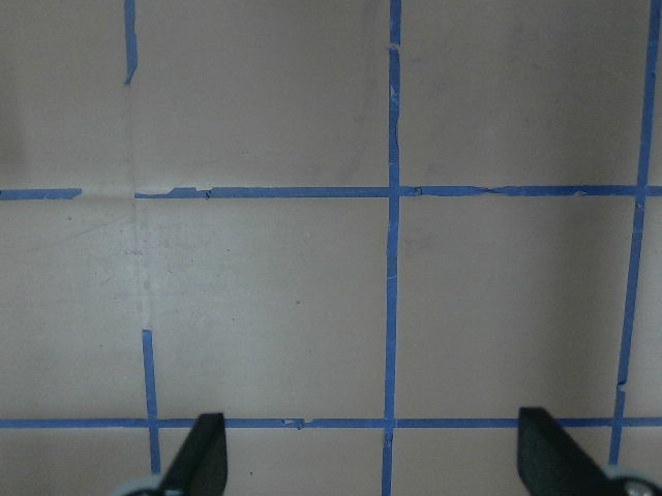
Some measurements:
### Quick one: depth of the spot at pixel (250, 97)?
The spot at pixel (250, 97) has a depth from the camera of 452 millimetres.

### I'm checking: the spot at pixel (196, 96) further than 210 millimetres from the camera? Return a boolean.
true

### From where this photo was taken, how far away is the spot at pixel (146, 196)?
In this image, the depth of the spot at pixel (146, 196) is roughly 467 millimetres.

### Estimate how far from the lens the spot at pixel (373, 292) is.
The spot at pixel (373, 292) sits 481 millimetres from the camera.

